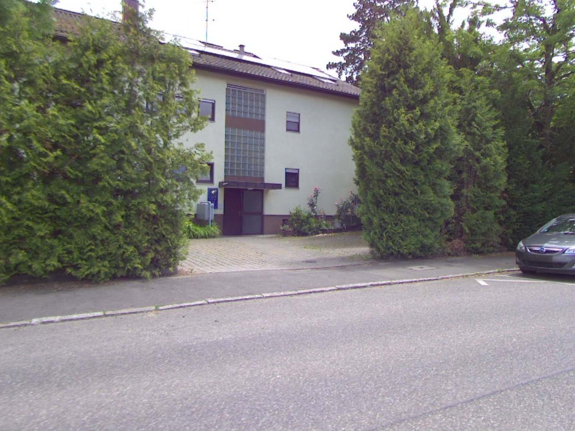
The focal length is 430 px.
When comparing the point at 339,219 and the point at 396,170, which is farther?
the point at 339,219

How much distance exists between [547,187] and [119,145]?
568 inches

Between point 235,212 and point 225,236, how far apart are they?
2922 millimetres

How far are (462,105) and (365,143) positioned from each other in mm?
4547

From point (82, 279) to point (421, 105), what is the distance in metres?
9.48

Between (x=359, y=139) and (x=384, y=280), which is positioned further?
(x=359, y=139)

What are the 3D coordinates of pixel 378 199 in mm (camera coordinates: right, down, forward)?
(2608, -462, 12314)

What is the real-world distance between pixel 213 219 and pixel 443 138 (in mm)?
10823

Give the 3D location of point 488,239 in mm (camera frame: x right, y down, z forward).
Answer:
(6660, 767, 14239)

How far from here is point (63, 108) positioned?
7.75 m

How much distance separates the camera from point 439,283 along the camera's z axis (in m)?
8.77

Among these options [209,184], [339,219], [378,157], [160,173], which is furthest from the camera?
[339,219]

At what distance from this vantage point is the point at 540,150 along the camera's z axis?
1722 centimetres

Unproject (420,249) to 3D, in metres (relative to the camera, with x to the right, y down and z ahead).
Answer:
(3.95, 0.96, 12.69)

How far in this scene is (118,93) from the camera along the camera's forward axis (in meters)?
8.51

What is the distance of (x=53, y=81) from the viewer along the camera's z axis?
7.87 meters

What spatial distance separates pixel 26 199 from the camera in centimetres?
737

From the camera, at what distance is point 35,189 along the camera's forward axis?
7480 millimetres

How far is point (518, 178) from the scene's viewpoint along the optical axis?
14832mm

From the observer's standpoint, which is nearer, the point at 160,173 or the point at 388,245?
the point at 160,173

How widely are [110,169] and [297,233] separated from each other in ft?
40.0

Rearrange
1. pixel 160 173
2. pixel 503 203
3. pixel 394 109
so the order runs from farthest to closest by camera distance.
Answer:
pixel 503 203
pixel 394 109
pixel 160 173

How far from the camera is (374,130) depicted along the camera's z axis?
1233 centimetres
